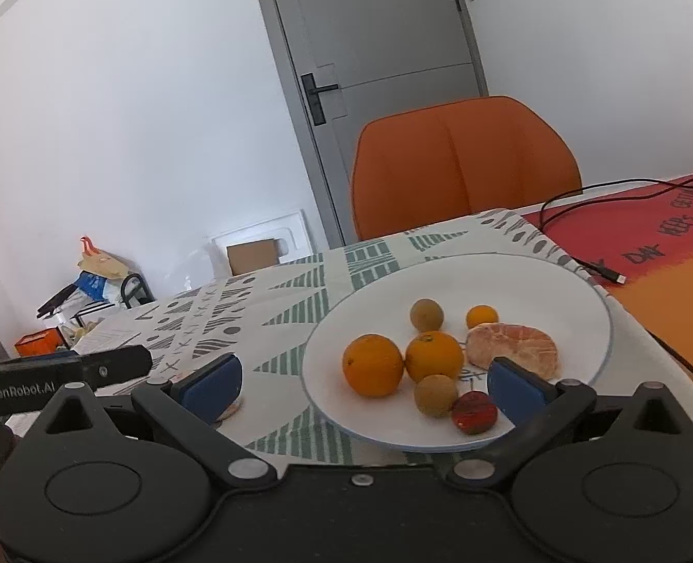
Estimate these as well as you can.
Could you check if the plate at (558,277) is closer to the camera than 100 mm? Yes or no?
no
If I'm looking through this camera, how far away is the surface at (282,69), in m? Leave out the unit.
1.464
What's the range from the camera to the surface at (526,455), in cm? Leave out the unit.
5.9
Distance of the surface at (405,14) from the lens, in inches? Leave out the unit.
53.9
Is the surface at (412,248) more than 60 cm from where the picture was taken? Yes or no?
no
